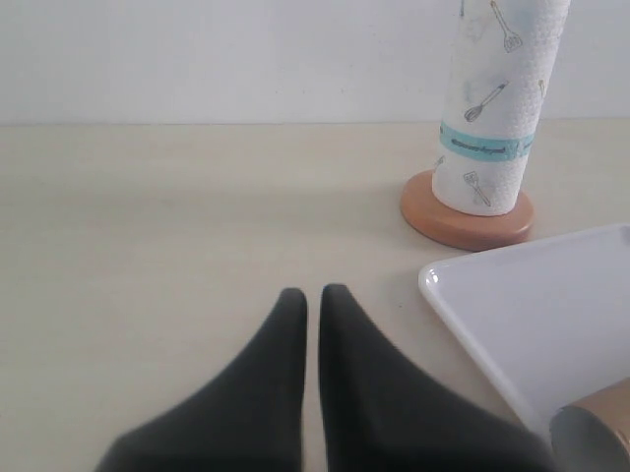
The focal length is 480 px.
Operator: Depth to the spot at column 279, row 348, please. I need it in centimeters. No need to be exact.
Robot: 8 centimeters
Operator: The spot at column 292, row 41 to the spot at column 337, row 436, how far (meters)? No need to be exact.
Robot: 0.59 meters
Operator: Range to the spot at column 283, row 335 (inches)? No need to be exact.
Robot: 4 inches
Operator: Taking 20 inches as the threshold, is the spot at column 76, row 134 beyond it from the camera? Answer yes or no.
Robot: yes
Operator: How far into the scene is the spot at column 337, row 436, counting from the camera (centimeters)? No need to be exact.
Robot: 9 centimeters
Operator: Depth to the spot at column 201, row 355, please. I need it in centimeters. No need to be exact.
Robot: 33 centimeters
